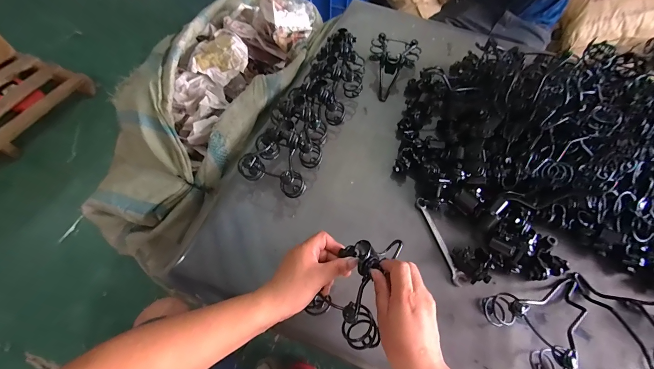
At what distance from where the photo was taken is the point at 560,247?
1.758 ft

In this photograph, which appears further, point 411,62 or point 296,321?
point 411,62

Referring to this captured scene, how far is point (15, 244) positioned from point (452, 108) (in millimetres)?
1696

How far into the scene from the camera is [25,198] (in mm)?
1297

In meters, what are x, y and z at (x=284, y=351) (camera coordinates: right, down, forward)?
(-0.152, 0.591, 1.056)

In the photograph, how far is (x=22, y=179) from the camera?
4.401 ft

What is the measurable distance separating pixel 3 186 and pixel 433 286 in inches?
70.76

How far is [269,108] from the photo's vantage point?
72.6 cm

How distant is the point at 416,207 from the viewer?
57.2 centimetres

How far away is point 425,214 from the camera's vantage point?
0.562 meters

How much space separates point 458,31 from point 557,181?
0.523 metres

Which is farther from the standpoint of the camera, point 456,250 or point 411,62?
point 411,62

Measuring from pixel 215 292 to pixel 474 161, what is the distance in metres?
0.509

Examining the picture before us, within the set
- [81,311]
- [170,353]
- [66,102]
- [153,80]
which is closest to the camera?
[170,353]

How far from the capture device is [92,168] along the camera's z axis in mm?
1421

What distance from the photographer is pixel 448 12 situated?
105.7cm

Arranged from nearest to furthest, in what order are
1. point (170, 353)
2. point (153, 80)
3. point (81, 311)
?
point (170, 353) < point (153, 80) < point (81, 311)

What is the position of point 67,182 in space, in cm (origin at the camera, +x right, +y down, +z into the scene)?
(-118.7, -0.7, 136.0)

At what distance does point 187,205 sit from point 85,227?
3.123 feet

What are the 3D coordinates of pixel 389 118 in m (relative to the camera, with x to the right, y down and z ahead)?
(0.145, -0.153, 0.690)

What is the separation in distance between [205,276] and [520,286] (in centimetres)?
52.4

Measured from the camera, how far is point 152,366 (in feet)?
1.019

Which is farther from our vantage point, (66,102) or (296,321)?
(66,102)
